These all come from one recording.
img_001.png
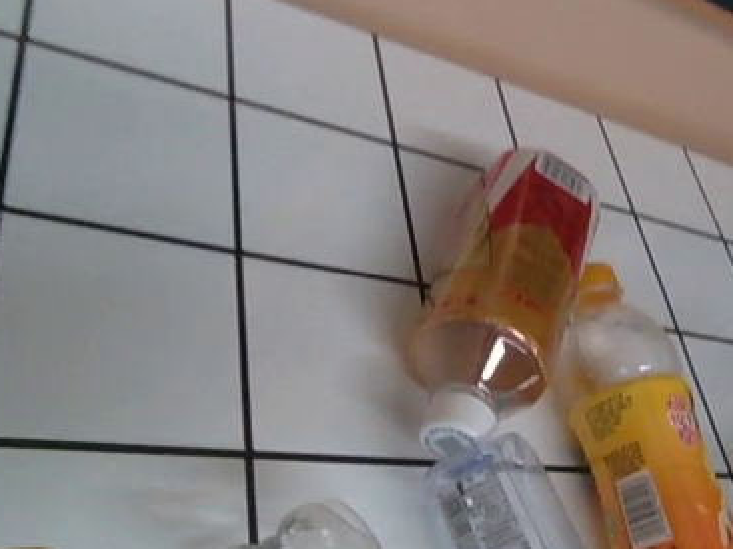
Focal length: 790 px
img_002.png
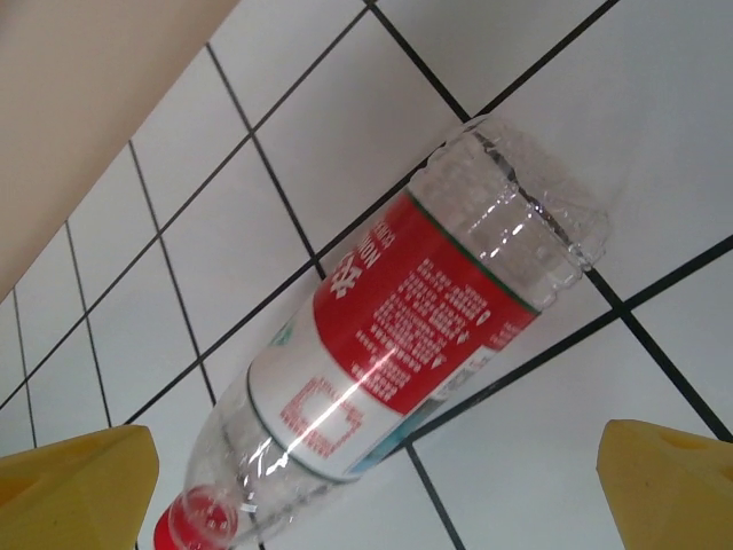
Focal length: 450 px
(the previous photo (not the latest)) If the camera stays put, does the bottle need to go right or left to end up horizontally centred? left
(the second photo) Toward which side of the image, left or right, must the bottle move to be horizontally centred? left
